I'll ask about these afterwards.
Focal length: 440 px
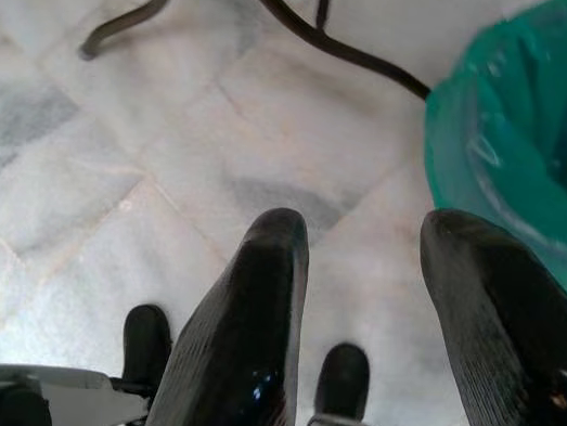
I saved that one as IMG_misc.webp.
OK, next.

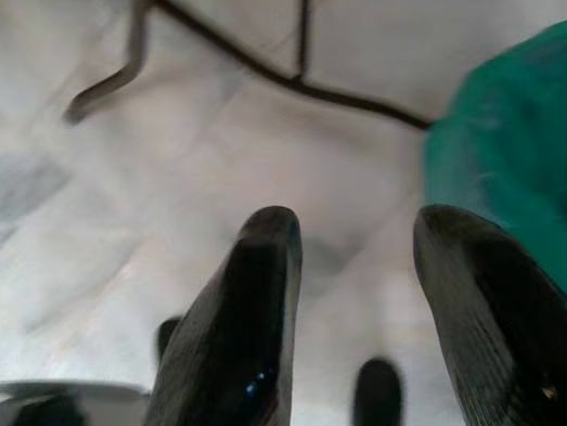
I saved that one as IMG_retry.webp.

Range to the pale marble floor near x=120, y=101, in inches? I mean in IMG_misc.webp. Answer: The pale marble floor near x=120, y=101 sits about 30.1 in away.
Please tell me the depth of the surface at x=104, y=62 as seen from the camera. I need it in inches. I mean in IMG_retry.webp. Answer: It's 32.1 in away.
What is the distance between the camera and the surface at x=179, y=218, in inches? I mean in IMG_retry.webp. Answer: It's about 28.1 in away.
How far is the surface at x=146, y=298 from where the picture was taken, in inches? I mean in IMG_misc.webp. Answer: It's 27.2 in away.
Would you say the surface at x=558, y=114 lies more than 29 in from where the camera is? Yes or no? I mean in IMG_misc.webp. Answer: no
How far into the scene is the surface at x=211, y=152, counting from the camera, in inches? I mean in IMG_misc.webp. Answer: 28.4 in, roughly.
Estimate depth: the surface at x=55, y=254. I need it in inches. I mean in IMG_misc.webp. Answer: 28.6 in.
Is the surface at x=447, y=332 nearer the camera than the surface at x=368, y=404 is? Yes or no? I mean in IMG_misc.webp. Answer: yes
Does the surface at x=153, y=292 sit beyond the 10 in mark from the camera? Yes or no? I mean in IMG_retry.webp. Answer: yes
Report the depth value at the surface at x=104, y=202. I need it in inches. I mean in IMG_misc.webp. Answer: Maybe 28.8 in.
